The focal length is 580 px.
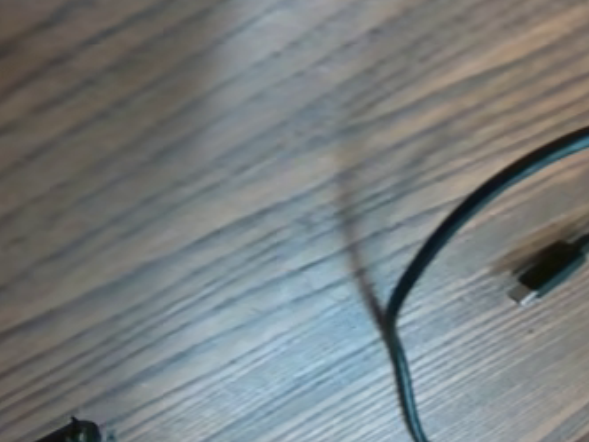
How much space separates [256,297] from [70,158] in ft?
0.20

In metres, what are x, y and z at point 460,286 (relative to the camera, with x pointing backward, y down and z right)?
(-0.194, 0.023, 0.058)

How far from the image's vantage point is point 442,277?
19.1cm

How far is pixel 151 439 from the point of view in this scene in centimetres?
18.8

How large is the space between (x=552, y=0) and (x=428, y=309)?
10.5 centimetres

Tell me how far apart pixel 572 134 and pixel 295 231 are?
9.7 centimetres

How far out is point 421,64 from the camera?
161 mm

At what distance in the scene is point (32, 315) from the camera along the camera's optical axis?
0.537ft

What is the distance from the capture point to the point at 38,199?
153mm

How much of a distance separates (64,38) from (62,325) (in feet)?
0.24

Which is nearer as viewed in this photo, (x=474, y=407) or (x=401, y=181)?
(x=401, y=181)

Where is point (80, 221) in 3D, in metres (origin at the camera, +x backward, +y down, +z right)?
(-0.157, 0.000, -0.053)

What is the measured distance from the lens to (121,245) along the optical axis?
0.531ft

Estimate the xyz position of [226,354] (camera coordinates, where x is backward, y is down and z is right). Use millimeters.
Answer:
(-182, 41, -20)

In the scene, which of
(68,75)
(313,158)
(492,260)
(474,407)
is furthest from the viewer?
(474,407)

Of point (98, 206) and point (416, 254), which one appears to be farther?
point (416, 254)

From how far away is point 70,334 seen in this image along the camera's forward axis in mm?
168

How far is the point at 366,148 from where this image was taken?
16.7 cm

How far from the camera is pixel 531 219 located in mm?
191

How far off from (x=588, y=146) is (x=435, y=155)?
0.190 feet

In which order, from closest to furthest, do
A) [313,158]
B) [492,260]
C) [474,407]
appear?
[313,158]
[492,260]
[474,407]

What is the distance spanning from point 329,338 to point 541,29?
117 mm

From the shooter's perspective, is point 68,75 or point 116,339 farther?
point 116,339
